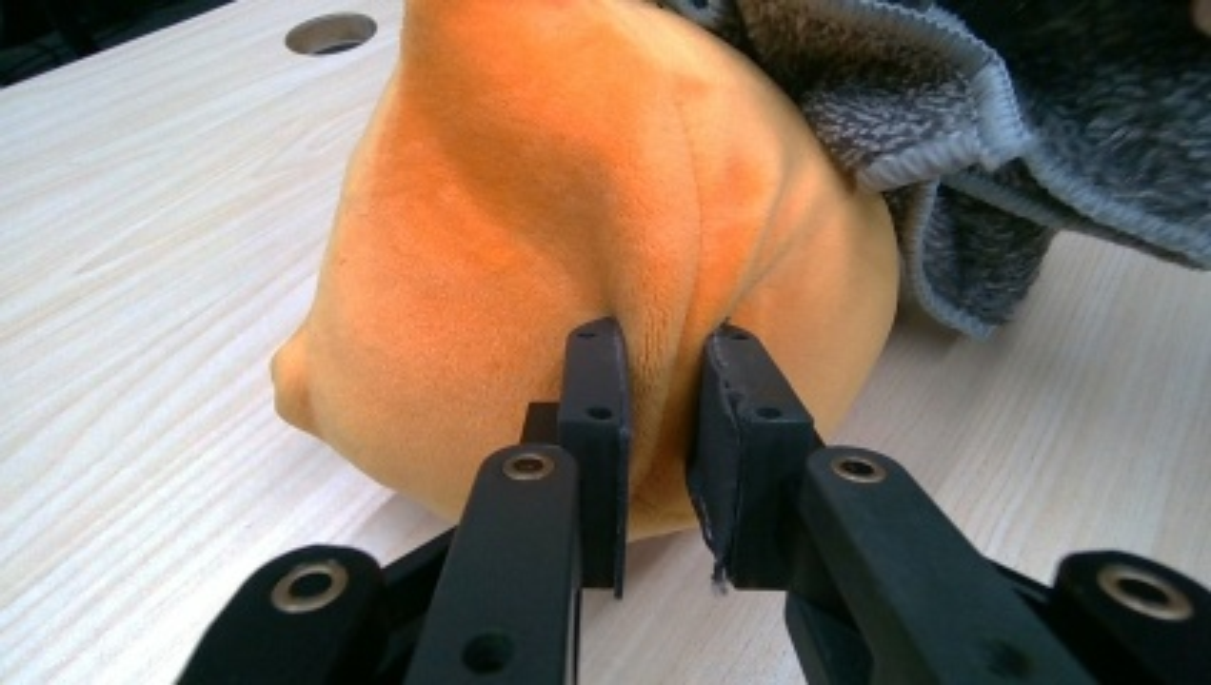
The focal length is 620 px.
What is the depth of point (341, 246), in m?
0.112
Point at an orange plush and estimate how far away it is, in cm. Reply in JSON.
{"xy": [595, 178], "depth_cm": 9.5}
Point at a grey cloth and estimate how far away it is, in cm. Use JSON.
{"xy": [1043, 146], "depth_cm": 13.0}
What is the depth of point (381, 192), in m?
0.106
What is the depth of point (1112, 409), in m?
0.186
